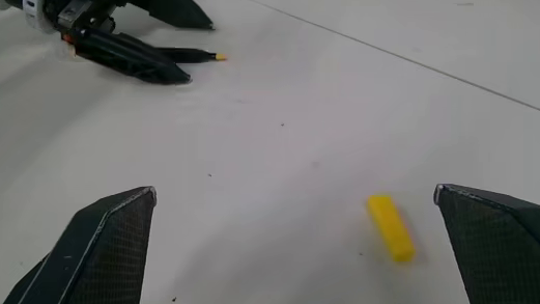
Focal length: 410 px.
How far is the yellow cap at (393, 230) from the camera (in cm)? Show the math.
Actual size ≈ 3.5 cm
Endpoints: (375, 195), (409, 260)
Size in the image = √((409 − 375)² + (260 − 195)²) = 73 px
Depth = focal length × actual size ÷ size in the image = 410 × 3.5 ÷ 73 = 19.7 cm
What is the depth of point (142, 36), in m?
0.34
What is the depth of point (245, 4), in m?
0.37
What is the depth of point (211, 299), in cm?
18.4
